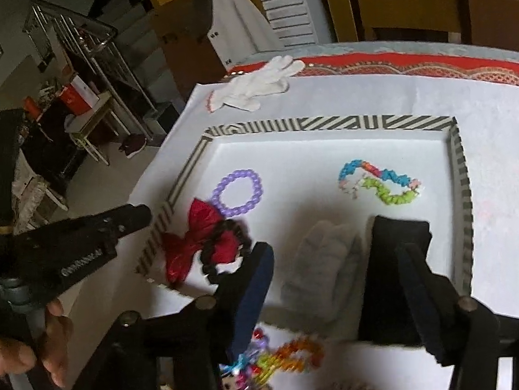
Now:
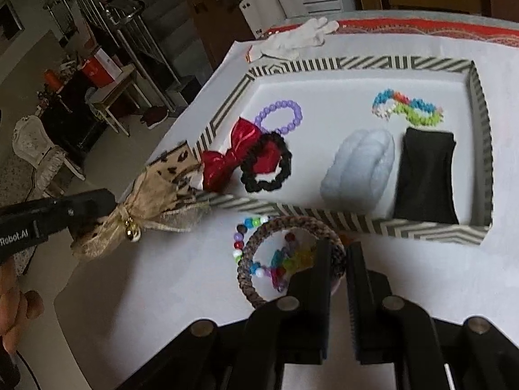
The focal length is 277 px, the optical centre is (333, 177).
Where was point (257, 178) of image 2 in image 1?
[218, 269]
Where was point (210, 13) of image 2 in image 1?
[179, 44]
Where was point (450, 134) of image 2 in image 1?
[425, 223]
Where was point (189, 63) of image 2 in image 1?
[166, 88]
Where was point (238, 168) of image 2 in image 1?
[198, 254]
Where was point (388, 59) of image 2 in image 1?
[355, 118]
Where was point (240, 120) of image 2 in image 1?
[195, 200]
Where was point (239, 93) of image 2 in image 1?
[197, 158]
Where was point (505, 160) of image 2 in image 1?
[488, 244]
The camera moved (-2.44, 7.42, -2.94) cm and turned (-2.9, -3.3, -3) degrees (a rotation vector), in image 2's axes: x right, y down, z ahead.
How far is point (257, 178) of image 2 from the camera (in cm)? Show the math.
Match in image 1: (218, 269)
Lens distortion: too large to triangulate
Depth ~ 30.3 cm
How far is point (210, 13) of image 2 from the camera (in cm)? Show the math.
Match in image 1: (179, 44)
Lens distortion: too large to triangulate
Depth ~ 94.2 cm
